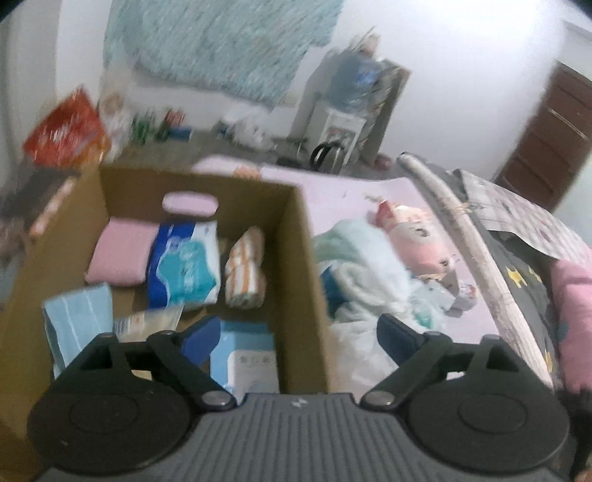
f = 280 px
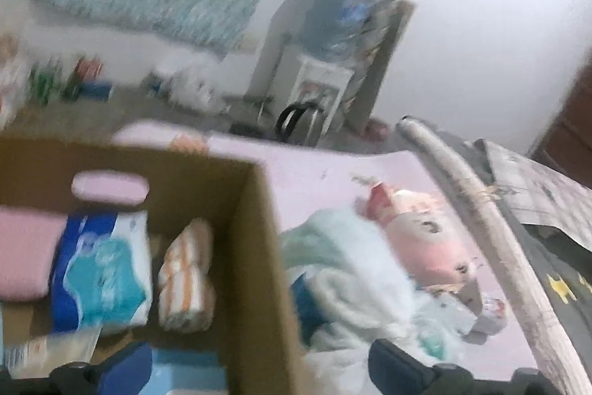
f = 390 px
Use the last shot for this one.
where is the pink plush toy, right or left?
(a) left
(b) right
(b)
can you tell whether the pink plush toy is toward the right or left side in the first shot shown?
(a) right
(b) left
(a)
